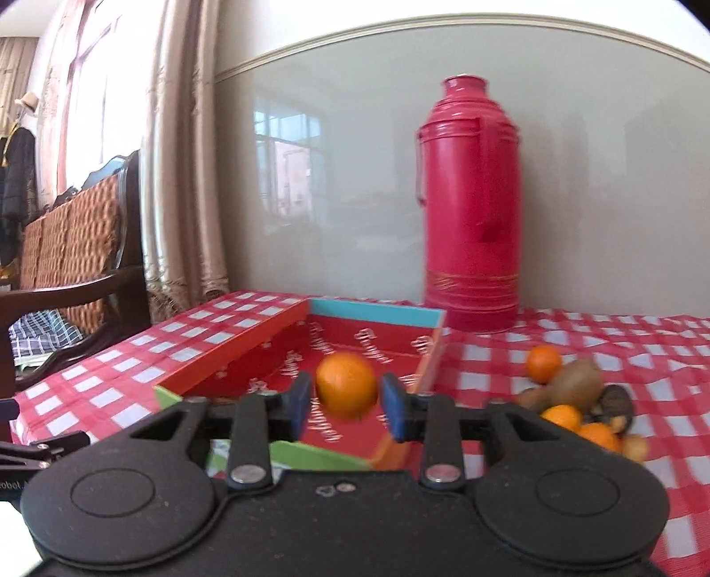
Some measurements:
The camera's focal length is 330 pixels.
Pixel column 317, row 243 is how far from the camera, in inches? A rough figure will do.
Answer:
Roughly 26 inches.
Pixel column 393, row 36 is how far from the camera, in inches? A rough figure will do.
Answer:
Roughly 19 inches.
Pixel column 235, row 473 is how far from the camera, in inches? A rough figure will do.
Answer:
Roughly 2 inches.
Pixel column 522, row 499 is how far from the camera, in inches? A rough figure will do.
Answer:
Roughly 2 inches.
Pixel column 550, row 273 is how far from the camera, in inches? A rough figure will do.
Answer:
Roughly 19 inches.
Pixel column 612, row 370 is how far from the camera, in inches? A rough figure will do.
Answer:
Roughly 11 inches.
